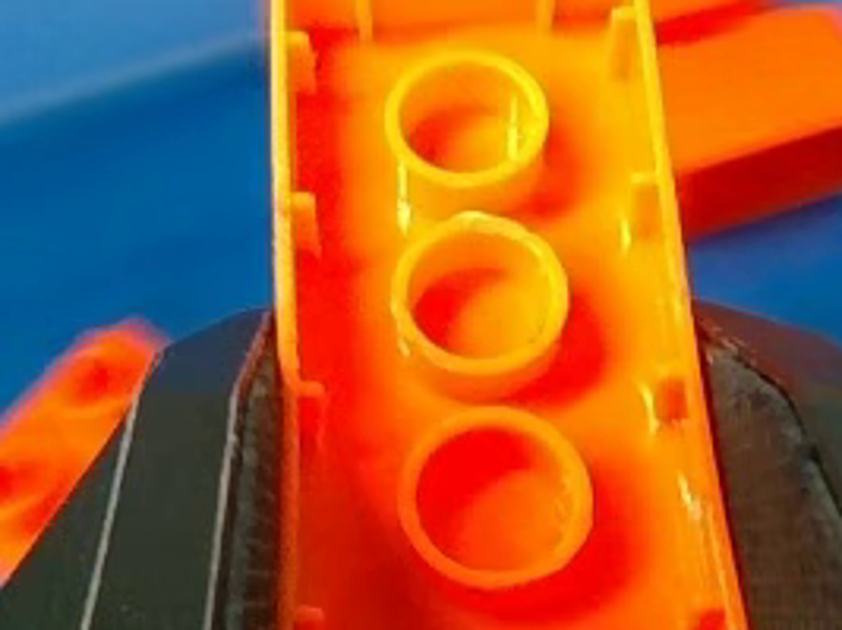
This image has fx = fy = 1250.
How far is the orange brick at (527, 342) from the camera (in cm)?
8.8
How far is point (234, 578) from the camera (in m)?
0.066
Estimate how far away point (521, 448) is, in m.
0.086
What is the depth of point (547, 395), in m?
0.090
